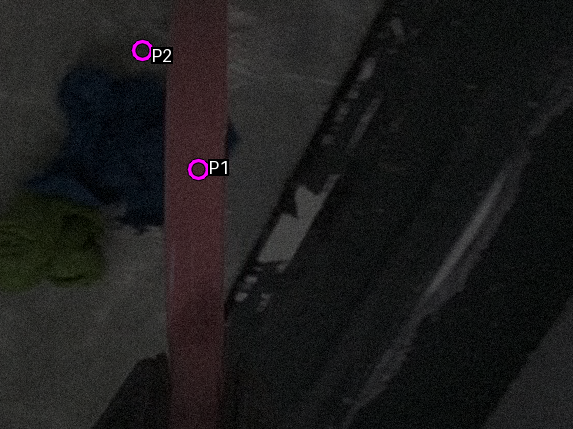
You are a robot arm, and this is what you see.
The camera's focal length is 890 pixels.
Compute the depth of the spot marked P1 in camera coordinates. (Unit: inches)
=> 5.7
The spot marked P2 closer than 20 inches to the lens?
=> yes
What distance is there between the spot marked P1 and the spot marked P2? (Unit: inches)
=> 5.2
